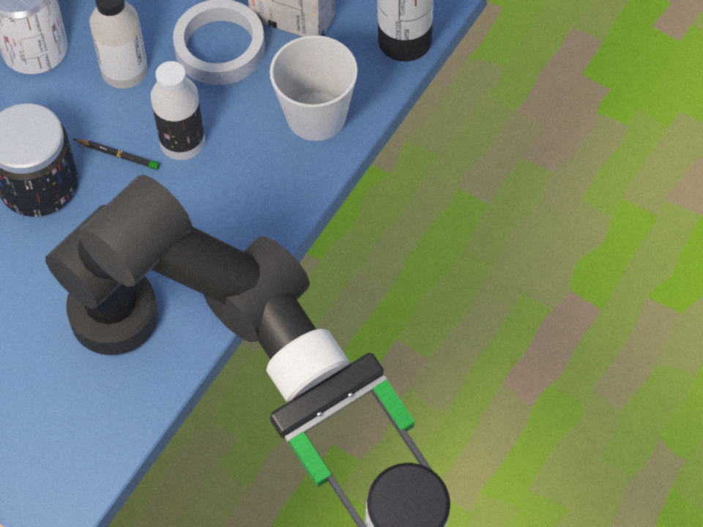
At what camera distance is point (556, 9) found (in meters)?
2.978

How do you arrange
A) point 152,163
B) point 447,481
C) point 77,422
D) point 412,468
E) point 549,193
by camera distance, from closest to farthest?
point 412,468 < point 77,422 < point 152,163 < point 447,481 < point 549,193

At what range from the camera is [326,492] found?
8.464 ft

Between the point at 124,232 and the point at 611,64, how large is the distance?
1.434 meters

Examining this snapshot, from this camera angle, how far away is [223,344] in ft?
6.282

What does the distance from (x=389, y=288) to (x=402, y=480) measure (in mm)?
1071

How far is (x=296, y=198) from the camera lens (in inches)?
78.70

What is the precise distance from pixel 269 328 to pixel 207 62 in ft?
1.379

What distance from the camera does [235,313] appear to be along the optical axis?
5.784ft

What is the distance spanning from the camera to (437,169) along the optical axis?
2835mm

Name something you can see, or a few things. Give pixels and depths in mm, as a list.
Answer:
- cup [314,83]: 2051 mm
- pencil [119,154]: 2021 mm

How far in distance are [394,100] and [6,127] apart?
1.376ft

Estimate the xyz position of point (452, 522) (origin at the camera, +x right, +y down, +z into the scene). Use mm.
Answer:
(136, 349, 2555)

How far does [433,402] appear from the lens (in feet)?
8.674

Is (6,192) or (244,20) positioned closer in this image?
(6,192)

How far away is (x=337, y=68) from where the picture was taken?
79.55 inches

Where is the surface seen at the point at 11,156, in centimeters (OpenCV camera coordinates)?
(-34.4, -10.9, 191.6)

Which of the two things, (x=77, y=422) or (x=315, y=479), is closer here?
(x=315, y=479)
